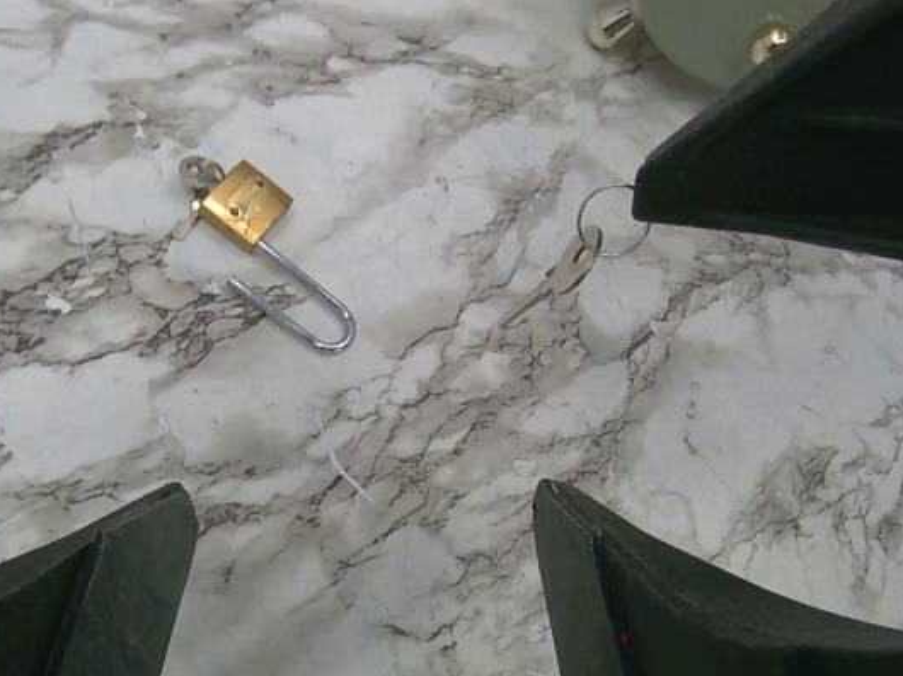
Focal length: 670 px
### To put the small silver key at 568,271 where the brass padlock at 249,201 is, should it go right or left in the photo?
Left

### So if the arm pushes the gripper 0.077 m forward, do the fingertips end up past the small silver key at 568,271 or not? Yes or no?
No

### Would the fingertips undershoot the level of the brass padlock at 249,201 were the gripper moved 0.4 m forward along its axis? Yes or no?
No

